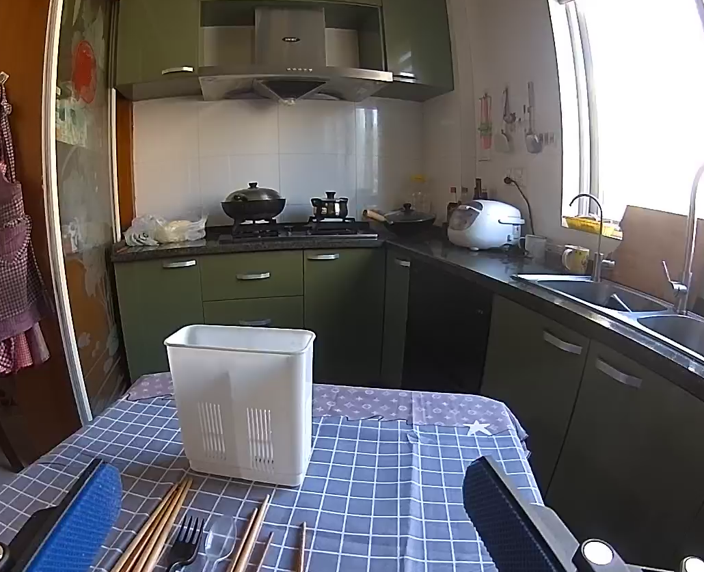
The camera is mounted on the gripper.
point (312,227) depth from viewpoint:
212.8 cm
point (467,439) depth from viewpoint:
51.0 cm
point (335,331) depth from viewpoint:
205.1 cm
